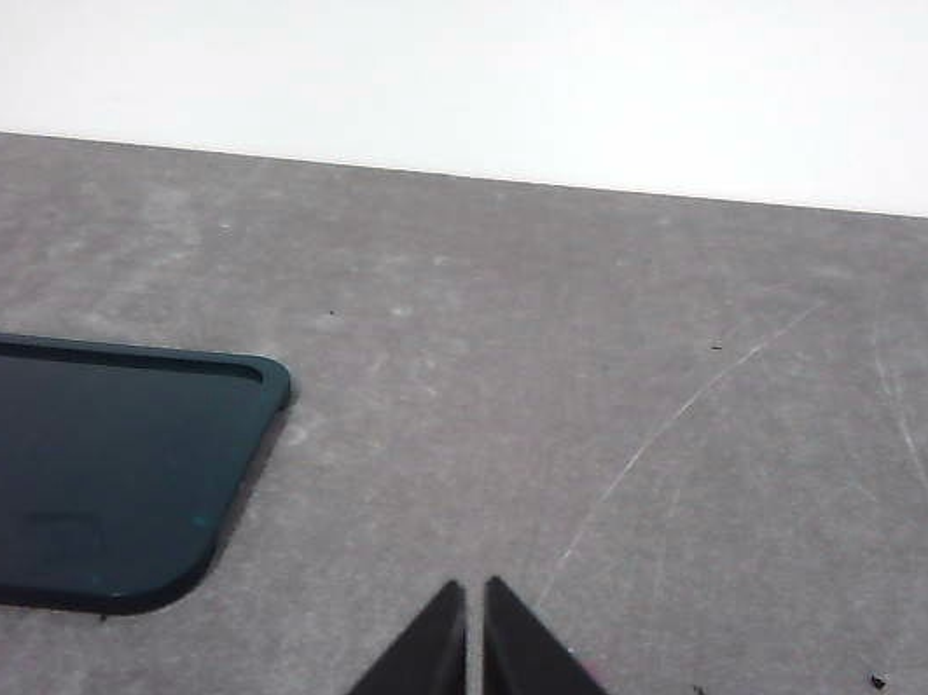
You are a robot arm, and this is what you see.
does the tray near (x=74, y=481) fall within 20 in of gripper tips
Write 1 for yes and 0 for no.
1
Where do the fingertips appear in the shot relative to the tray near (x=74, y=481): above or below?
below
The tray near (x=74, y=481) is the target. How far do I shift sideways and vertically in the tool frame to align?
6.1 in to the left and 2.5 in down
